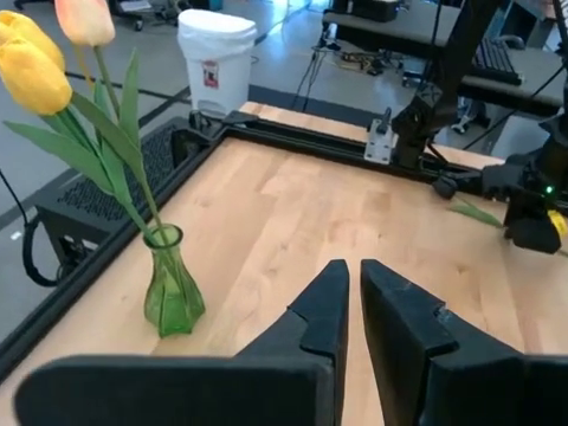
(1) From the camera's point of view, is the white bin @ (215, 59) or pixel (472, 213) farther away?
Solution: the white bin @ (215, 59)
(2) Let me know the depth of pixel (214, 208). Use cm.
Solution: about 62.4 cm
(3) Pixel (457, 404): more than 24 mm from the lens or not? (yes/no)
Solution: yes
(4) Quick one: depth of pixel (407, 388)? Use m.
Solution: about 0.067 m
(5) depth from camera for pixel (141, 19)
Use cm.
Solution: about 451.4 cm
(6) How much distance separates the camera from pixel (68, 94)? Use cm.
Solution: about 26.3 cm
